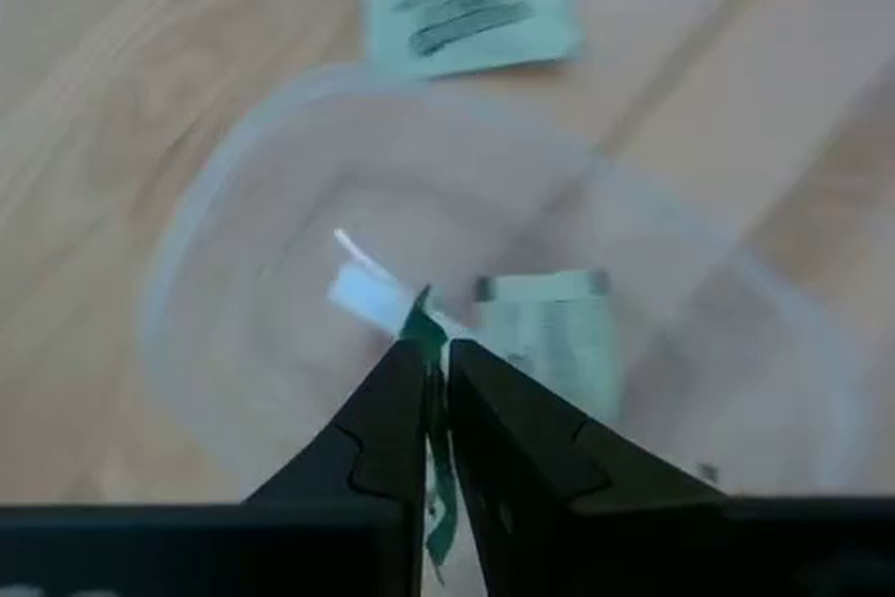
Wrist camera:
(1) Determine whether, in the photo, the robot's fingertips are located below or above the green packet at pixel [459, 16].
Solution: below
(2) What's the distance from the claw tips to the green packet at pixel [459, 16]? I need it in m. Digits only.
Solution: 0.119
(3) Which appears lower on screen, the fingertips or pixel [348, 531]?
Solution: pixel [348, 531]
